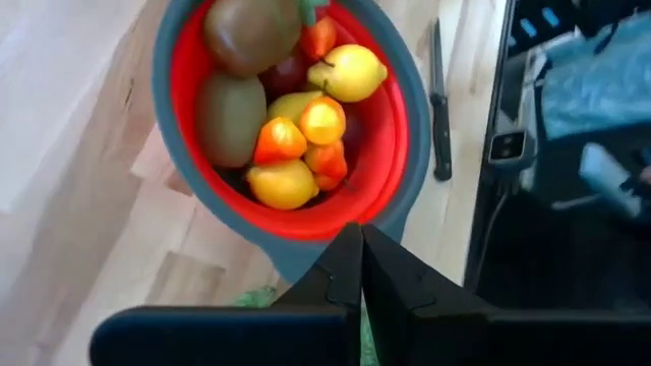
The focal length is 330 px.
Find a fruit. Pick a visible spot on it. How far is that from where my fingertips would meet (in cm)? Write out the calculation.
Where the fingertips would meet: pixel (358, 243), depth ≈ 11.0 cm
Fruit: pixel (349, 74), depth ≈ 24.6 cm
Ahead = object depth - fingertip depth = 24.6 - 11.0 = 13.6 cm
Right of the fingertips ≈ 0.6 cm
Down from the fingertips ≈ -10.3 cm
Distance = √(ahead² + right² + down²) = √(13.6² + 0.6² + (-10.3)²) = 17.1 cm
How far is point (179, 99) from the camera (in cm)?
18.8
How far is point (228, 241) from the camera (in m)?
0.253
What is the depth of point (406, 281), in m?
0.067
